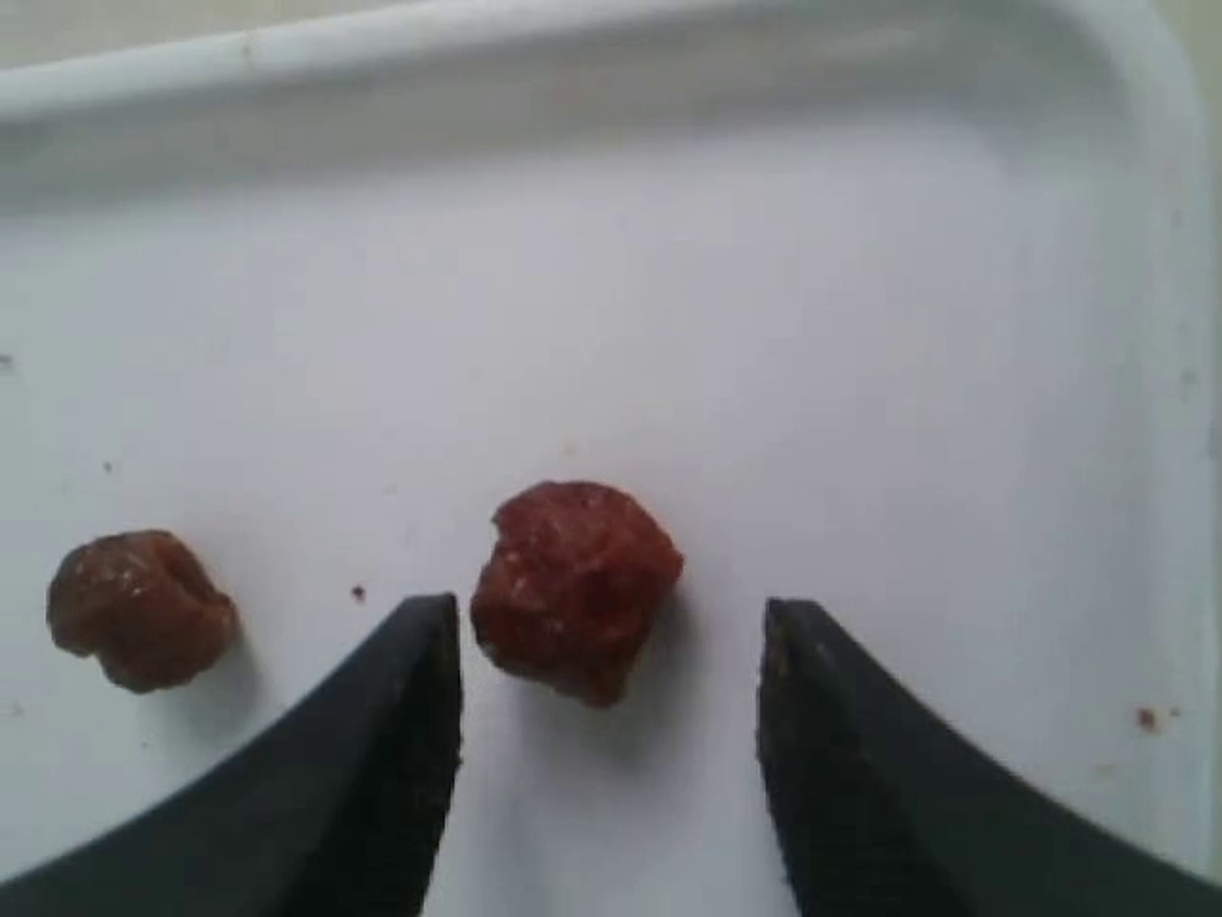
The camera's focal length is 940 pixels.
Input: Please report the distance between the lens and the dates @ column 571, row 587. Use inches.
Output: 4.6in
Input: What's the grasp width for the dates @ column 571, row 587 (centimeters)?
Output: 2.3cm
